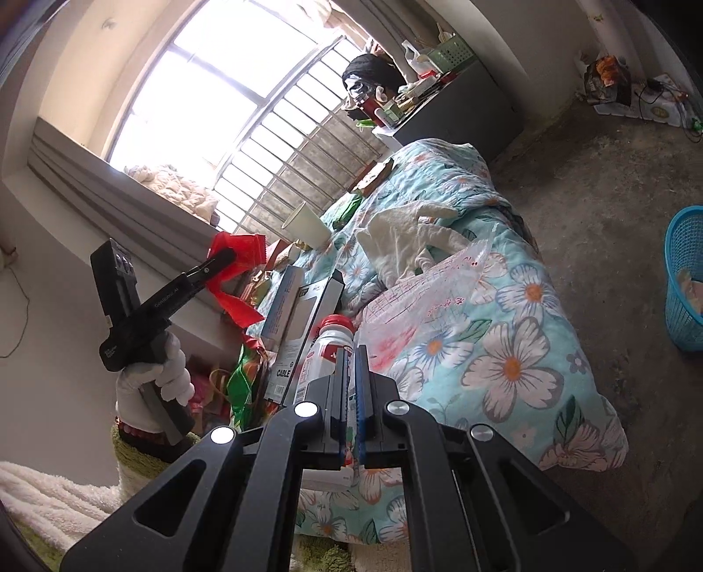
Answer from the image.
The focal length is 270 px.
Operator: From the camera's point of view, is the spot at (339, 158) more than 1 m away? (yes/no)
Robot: Yes.
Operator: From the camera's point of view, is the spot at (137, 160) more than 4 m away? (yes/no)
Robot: No.
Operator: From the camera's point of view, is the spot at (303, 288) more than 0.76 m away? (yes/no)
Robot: No.
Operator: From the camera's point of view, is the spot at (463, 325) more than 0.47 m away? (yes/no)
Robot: No.
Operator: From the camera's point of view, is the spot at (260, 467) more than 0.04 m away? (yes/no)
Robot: Yes.
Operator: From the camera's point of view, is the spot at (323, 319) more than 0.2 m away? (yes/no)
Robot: Yes.
